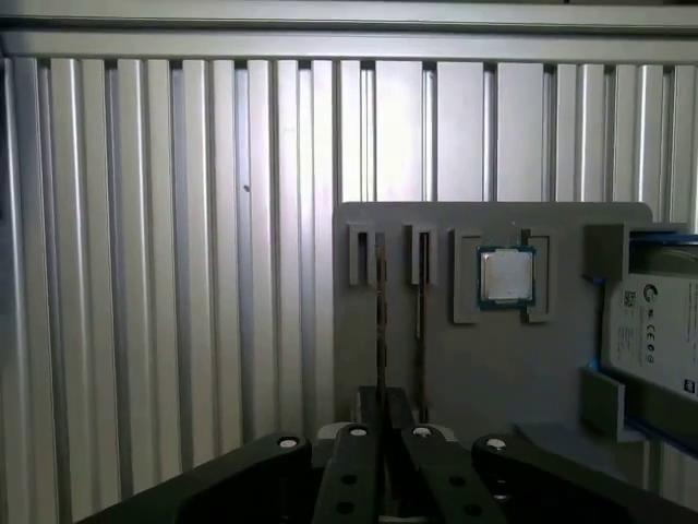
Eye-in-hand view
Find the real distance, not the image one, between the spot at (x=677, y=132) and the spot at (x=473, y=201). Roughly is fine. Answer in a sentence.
Measured in 3D, the distance from the spot at (x=677, y=132) to the spot at (x=473, y=201) is 14 centimeters.

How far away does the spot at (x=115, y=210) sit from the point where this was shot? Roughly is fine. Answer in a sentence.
The image puts the spot at (x=115, y=210) at a depth of 27 centimeters.

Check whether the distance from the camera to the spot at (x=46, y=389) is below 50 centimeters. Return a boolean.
true

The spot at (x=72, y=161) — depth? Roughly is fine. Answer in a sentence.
The spot at (x=72, y=161) is at a depth of 26 centimeters.

